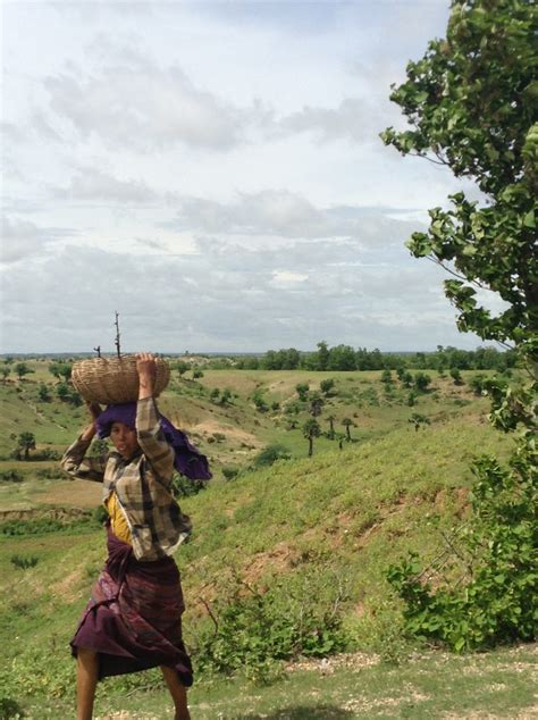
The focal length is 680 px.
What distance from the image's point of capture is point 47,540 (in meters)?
43.9

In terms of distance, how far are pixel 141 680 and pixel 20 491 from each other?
180 ft

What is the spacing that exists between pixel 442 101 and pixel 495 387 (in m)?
2.57

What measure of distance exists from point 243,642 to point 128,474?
129 inches

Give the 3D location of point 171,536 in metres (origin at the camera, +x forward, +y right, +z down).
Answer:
(3.98, -0.57, 1.03)

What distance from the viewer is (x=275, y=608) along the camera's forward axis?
7660mm

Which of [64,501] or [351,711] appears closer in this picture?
[351,711]

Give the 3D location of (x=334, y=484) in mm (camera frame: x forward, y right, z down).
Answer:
(19156, 1833, 3491)

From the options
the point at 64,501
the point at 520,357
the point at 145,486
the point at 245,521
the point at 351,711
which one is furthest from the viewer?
the point at 64,501

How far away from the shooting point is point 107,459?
4.29 meters

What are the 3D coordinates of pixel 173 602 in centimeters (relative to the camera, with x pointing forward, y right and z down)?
(410, -58, 146)

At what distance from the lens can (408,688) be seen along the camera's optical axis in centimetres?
525

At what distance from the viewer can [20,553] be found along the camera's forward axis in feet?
126

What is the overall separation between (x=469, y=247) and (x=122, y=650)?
4.14 metres

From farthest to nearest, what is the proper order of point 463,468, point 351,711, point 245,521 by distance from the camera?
point 245,521
point 463,468
point 351,711

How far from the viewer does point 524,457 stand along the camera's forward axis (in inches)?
234

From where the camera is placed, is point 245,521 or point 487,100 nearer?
point 487,100

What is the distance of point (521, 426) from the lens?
591 cm

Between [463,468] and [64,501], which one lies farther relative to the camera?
[64,501]

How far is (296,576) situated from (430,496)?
3.59 m

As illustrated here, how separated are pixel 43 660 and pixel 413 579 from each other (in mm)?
5046

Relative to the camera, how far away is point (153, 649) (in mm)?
4000

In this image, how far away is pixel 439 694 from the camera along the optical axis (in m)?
5.08
